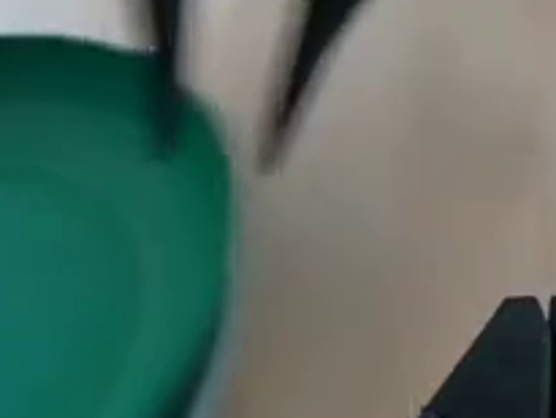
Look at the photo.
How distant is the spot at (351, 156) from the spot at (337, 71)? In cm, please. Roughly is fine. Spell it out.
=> Six centimetres
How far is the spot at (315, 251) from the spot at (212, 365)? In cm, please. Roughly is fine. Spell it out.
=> Six centimetres
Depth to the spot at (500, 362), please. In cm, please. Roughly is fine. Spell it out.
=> Eight centimetres
